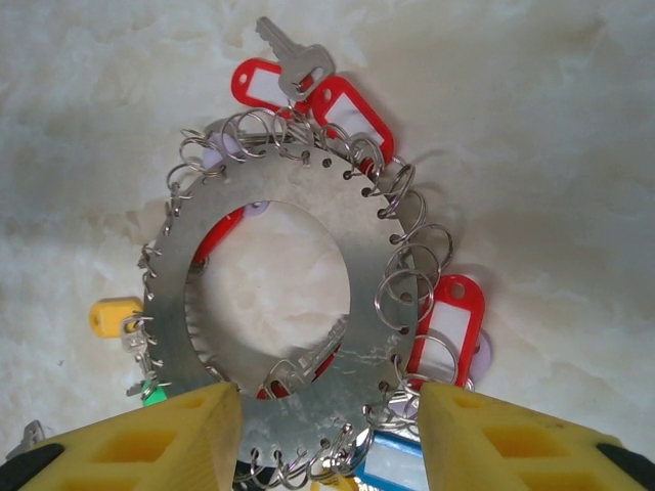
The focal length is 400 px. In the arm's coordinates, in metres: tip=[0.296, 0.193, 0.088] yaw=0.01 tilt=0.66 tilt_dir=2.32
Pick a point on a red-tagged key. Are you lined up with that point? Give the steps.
Red-tagged key: at (338, 102)
Going straight down, the gripper lands at: (407, 348)
Gap right in the picture ~ -0.034 m
Gap up in the picture ~ 0.102 m
Picture right, in the arm's axes = (cos(yaw), sin(yaw)) = (cos(0.01), sin(0.01)) = (1.000, 0.010)
Picture up, in the arm's axes = (-sin(yaw), cos(yaw)) = (-0.010, 1.000)
Move = gap right * picture right + gap up * picture up = -0.034 * (1.000, 0.010) + 0.102 * (-0.010, 1.000) = (-0.035, 0.102) m
Goal = tip + move = (0.296, 0.193) + (-0.035, 0.102) = (0.261, 0.295) m
Distance to move = sqrt((-0.035)**2 + 0.102**2) = 0.108 m
Lined up (within 0.02 m)? 0.108 >= 0.02, so no
